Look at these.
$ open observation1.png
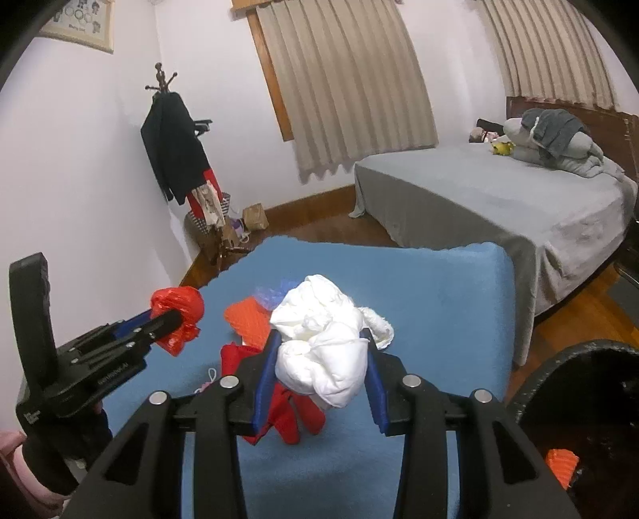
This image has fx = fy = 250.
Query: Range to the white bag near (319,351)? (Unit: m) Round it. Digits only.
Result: 0.1
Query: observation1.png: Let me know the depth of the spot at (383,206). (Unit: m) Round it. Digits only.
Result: 1.6
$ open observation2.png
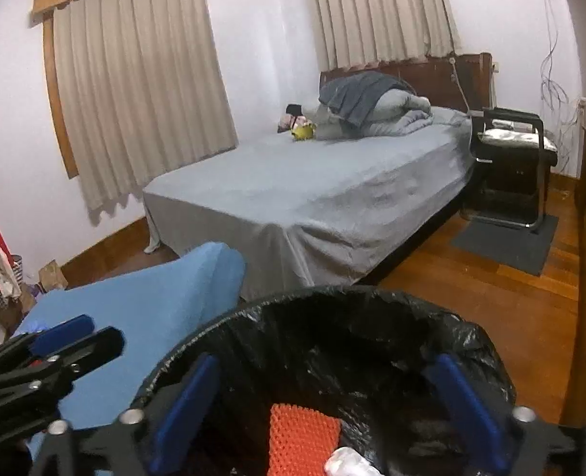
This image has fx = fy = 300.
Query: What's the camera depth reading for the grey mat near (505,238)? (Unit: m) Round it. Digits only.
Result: 1.2
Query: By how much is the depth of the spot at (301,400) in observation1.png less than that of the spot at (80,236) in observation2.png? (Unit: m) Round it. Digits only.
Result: 1.9
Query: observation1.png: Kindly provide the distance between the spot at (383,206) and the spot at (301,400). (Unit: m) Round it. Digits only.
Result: 1.5
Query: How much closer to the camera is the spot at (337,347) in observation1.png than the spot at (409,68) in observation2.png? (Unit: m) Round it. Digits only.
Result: 2.0
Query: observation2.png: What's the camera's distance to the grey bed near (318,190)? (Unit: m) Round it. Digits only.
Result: 0.9
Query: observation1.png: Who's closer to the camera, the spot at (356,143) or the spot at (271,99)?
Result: spot at (271,99)
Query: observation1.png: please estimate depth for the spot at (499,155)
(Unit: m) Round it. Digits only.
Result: 1.3
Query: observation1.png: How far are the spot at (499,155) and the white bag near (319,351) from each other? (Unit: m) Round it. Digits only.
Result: 2.0
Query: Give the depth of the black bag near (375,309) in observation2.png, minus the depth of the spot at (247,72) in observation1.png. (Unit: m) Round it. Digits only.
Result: -1.4
